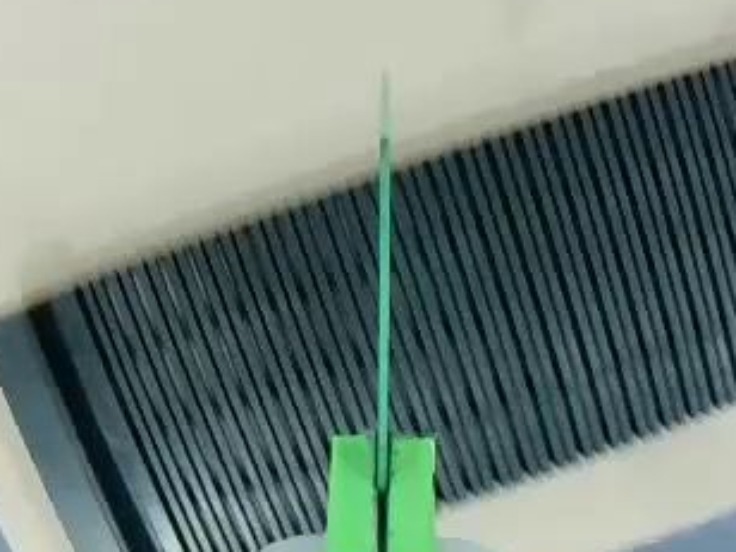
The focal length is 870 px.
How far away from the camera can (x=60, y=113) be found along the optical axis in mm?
432

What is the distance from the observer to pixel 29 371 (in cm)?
40.9

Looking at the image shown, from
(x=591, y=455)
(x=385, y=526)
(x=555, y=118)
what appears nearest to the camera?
(x=385, y=526)

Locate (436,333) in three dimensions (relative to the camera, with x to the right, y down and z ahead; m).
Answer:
(0.035, 0.029, 0.433)

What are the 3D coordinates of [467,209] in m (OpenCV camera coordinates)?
(0.049, -0.033, 0.422)

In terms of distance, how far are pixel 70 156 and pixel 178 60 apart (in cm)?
7.8

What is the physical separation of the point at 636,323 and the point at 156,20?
0.297 m

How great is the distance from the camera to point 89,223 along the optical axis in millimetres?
442

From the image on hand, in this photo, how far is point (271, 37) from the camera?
42.7 centimetres

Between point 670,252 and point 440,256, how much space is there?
121mm

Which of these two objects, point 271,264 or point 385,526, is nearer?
point 385,526

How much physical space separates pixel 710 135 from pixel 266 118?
0.759 feet

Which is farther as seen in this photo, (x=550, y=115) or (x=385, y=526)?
(x=550, y=115)

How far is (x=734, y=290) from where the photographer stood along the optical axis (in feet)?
1.406

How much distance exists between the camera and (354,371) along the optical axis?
1.425ft

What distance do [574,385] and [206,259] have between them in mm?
201

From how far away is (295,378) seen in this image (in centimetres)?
43.4

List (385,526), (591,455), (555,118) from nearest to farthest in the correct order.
1. (385,526)
2. (555,118)
3. (591,455)

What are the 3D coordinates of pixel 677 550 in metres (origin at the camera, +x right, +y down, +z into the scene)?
(0.567, 0.506, 1.444)

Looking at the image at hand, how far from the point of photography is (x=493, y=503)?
462 millimetres

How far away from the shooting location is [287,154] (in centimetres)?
43.8

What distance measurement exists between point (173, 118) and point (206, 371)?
13.3 cm

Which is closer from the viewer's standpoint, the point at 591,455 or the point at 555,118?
the point at 555,118
